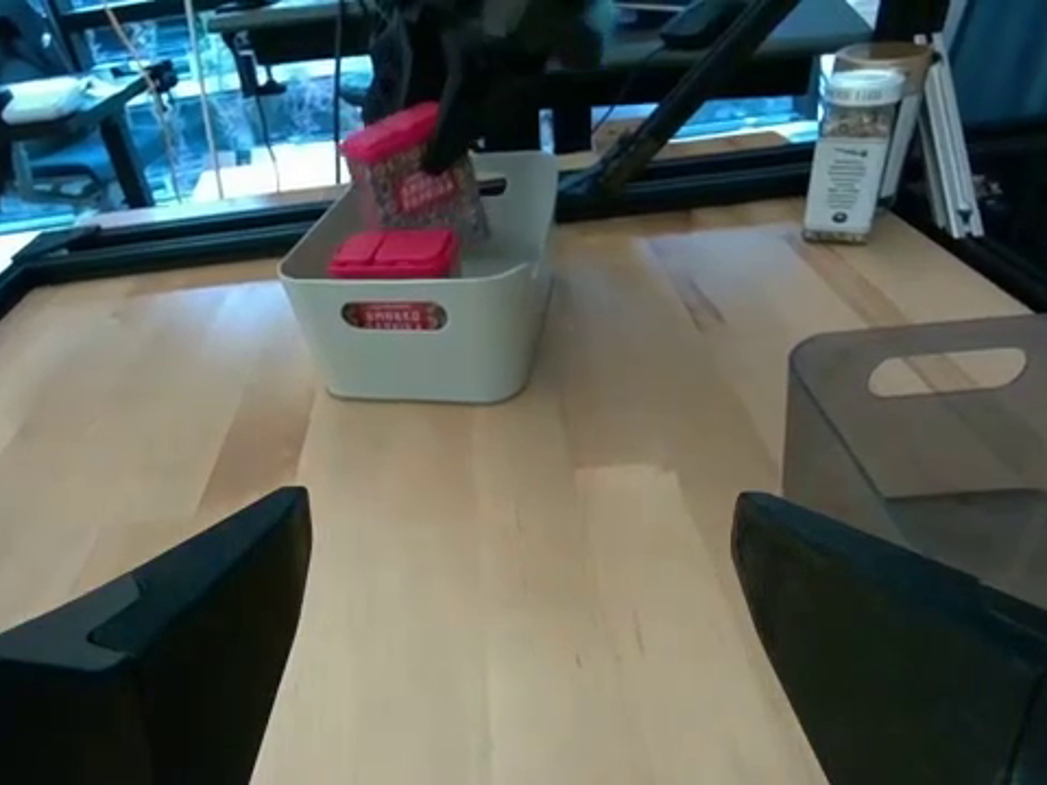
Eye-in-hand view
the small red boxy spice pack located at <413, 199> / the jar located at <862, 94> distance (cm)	30
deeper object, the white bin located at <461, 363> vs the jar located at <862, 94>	jar
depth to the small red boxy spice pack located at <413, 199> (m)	0.40
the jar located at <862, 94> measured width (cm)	4
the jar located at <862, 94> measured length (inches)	4
